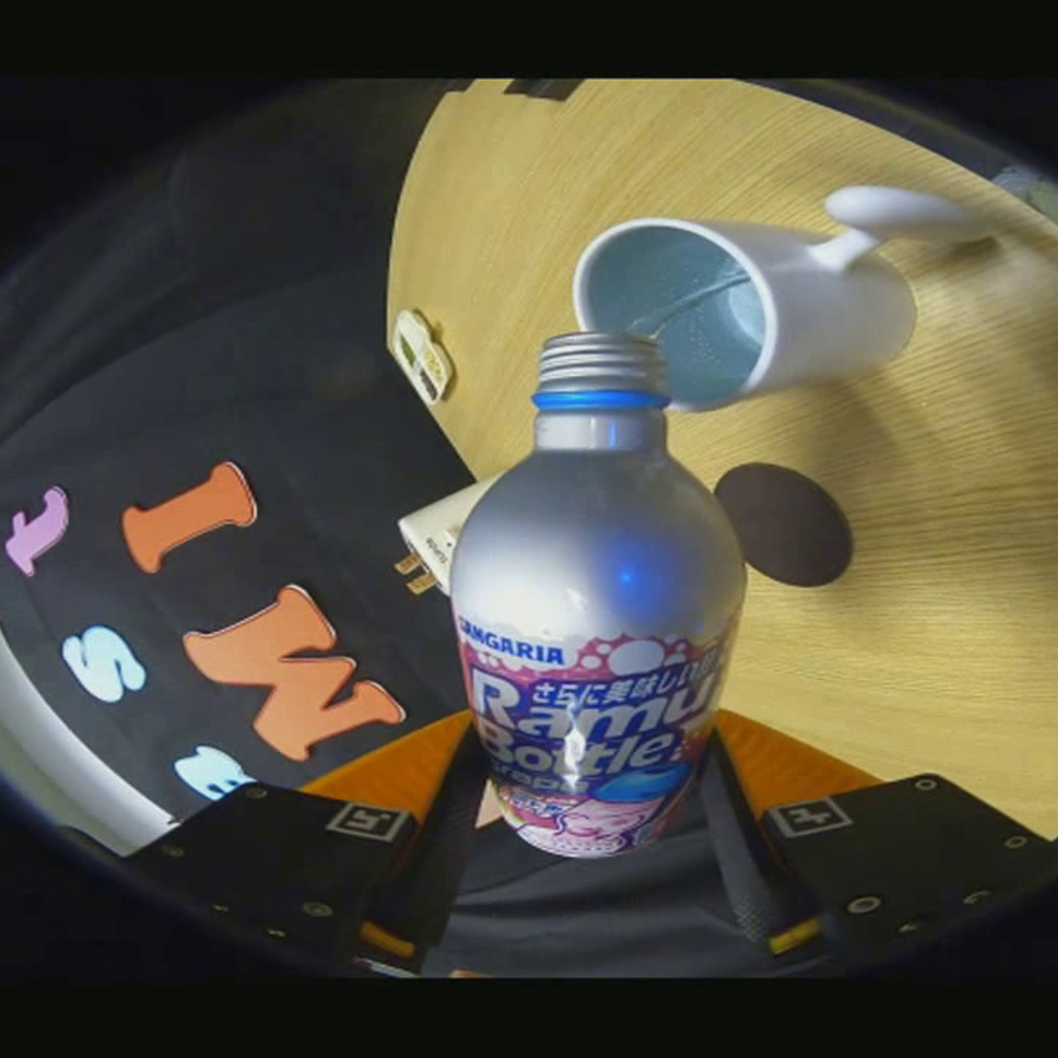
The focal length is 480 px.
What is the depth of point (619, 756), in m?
0.097
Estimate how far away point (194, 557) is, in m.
0.518
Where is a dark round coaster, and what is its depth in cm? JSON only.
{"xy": [781, 509], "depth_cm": 21.8}
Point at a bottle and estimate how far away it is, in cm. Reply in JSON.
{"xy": [598, 563], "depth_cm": 8.2}
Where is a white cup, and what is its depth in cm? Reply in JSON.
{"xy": [828, 276], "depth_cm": 8.9}
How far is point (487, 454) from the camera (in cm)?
45.2
